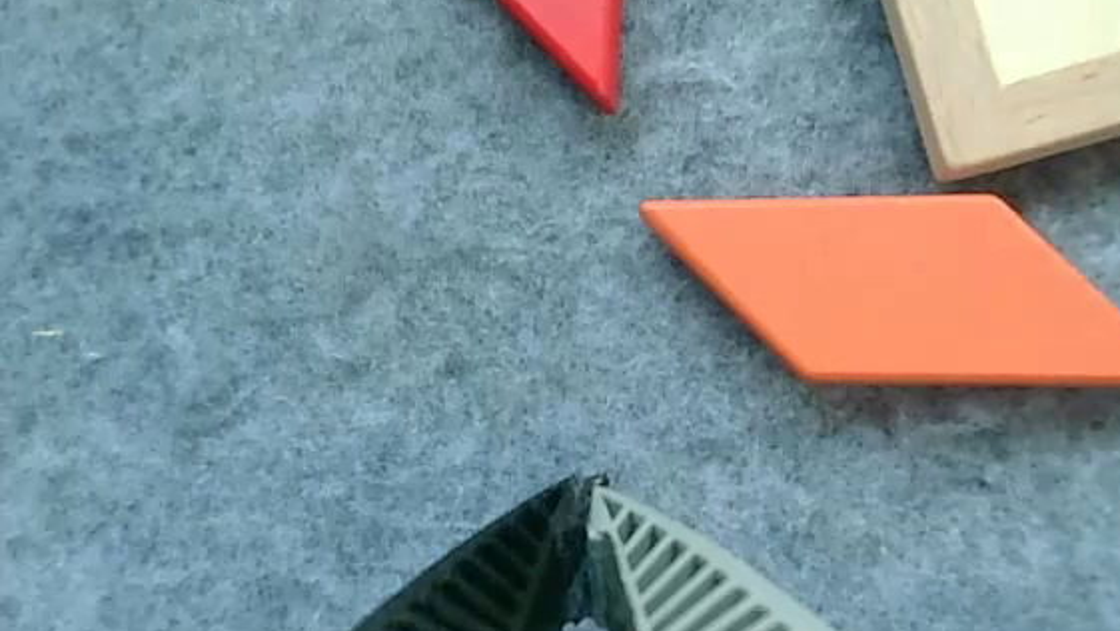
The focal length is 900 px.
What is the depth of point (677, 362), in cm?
13.4
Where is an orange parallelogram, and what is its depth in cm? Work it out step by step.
Location: (909, 292)
Edge pixels: (913, 384), (915, 197)
Size in the image = √((915 − 913)² + (384 − 197)²) = 187 px
Actual size ≈ 2.5 cm
Distance = focal length × actual size ÷ size in the image = 900 × 2.5 ÷ 187 = 12.0 cm
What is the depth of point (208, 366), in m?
0.15
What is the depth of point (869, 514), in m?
0.13
